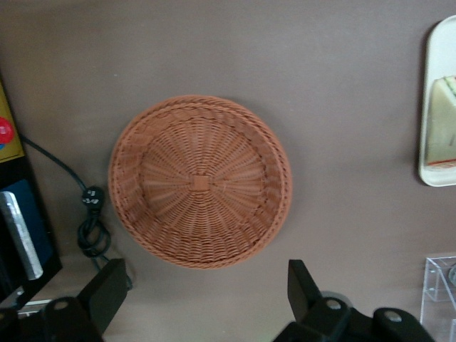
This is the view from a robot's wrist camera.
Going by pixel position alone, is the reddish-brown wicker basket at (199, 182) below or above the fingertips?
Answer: above
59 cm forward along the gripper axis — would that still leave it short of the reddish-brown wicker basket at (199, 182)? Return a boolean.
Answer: false
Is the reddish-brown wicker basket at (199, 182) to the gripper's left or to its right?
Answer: left
